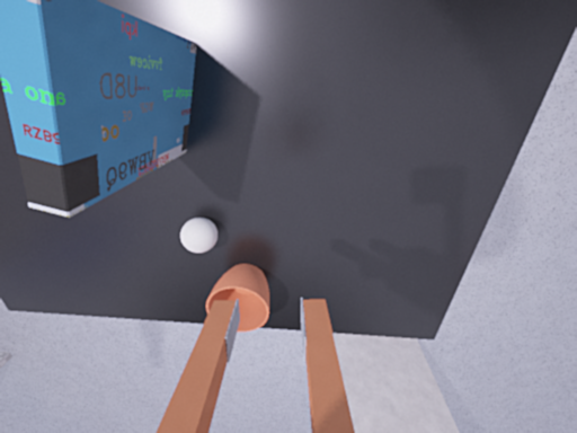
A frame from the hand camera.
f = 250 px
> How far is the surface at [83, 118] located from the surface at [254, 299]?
around 29.9 centimetres
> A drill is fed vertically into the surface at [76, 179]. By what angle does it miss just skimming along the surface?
around 0 degrees
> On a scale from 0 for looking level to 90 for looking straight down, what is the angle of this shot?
around 63 degrees
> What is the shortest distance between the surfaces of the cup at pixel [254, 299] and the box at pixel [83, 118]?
around 15.3 centimetres
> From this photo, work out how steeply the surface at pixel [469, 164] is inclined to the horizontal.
around 0 degrees
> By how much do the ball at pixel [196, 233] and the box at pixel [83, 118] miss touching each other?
around 7.6 centimetres
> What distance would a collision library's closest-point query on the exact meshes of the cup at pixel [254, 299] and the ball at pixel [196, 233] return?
around 4.1 centimetres
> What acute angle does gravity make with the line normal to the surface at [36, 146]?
around 0 degrees
